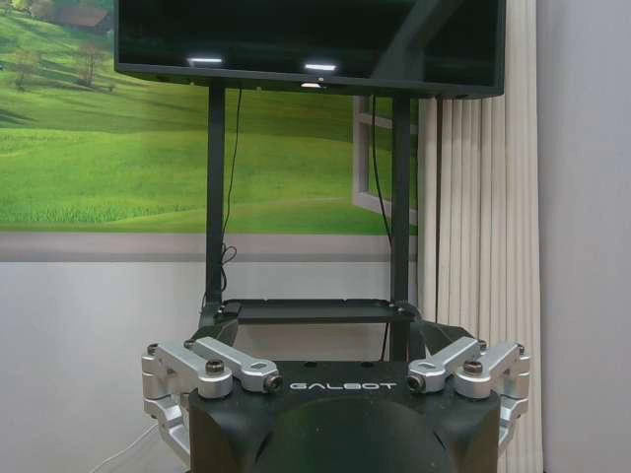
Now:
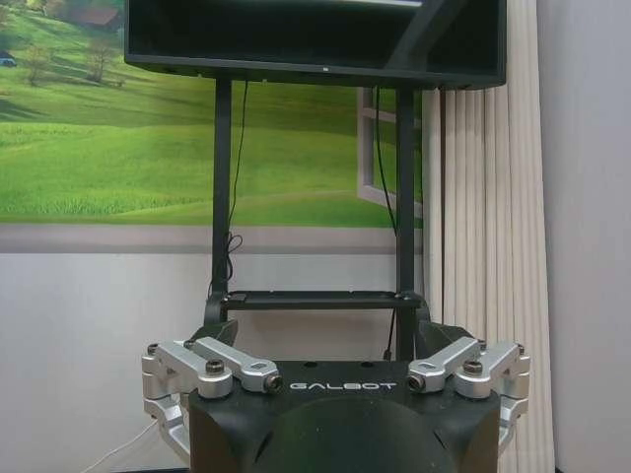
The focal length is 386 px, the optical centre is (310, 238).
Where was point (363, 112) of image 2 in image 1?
[359, 118]
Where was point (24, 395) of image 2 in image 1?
[18, 404]
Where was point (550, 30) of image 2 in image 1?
[549, 35]
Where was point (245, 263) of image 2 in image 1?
[239, 271]
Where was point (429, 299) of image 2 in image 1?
[423, 307]
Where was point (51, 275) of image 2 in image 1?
[44, 284]
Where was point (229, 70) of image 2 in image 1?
[222, 79]
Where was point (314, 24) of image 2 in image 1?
[309, 31]
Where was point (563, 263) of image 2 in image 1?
[556, 272]
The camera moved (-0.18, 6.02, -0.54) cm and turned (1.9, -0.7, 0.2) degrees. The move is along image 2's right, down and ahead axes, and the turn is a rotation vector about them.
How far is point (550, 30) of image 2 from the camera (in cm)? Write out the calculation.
Same point in image 1: (549, 35)
Lens distortion: small
Corrected for the turn = (549, 35) rotated by (-1.9, 0.7, -0.2) degrees = (551, 49)
Parallax in y = 49 - 30 = 19 px
Pixels from centre = 49 - 238 = -189 px
Depth = (focal length · move down - pixels from centre · move ahead) / parallax = (386 · 6.02 - (-189) · (-0.54)) / 19 = (2323.72 - 102.06) / 19 = 2221.66 / 19 = 116.9 cm
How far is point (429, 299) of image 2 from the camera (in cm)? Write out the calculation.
Same point in image 1: (423, 307)
Lens distortion: small
Corrected for the turn = (423, 307) rotated by (-1.9, 0.7, -0.2) degrees = (429, 320)
Parallax in y = 320 - 299 = 21 px
Pixels from centre = 320 - 238 = 82 px
Depth = (focal length · move down - pixels from centre · move ahead) / parallax = (386 · 6.02 - 82 · (-0.54)) / 21 = (2323.72 - (-44.28)) / 21 = 2368 / 21 = 112.8 cm
